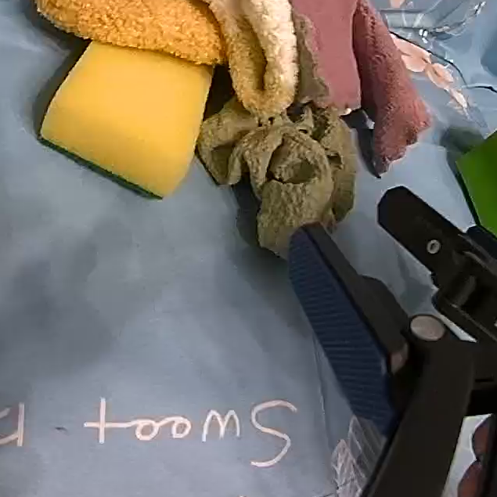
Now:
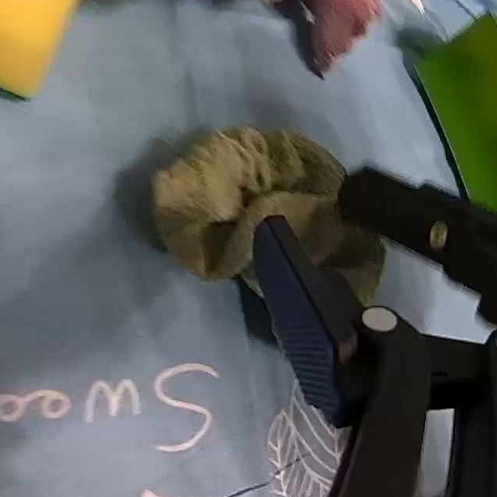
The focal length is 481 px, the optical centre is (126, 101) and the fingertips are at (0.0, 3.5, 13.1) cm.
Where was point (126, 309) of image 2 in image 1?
[234, 357]
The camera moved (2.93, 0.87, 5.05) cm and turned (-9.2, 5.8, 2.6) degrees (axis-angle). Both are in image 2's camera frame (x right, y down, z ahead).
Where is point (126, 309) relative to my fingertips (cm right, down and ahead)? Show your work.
Same point in image 1: (234, 357)
Lens distortion: too large to triangulate
Estimated depth ≈ 14.1 cm
Right of the camera ≈ 0.0 cm
Down from the camera ≈ 6.5 cm
From the fingertips = (right, down, depth) − fingertips = (0.0, 6.5, 14.1) − (0.0, 3.5, 13.1) = (0.0, 3.0, 1.0) cm
Between the fingers? no
